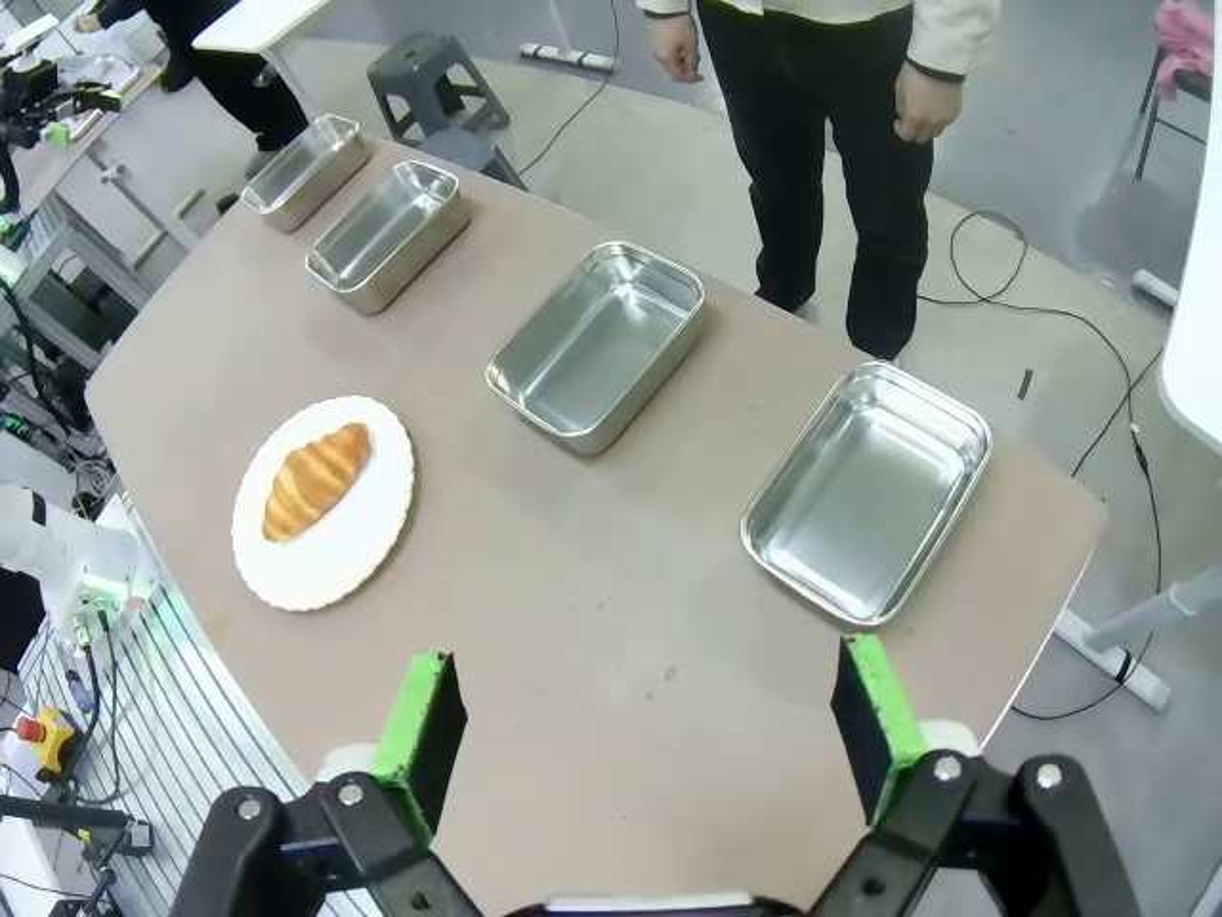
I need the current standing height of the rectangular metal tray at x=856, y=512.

1.8 inches.

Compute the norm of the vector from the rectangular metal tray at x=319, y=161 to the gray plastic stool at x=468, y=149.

27.6 inches.

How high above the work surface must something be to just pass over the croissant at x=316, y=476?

1.4 inches.

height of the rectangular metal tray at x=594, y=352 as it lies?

2.1 inches.

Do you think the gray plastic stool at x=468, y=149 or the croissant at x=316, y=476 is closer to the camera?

The croissant.

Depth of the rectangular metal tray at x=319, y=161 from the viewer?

36.2 inches.

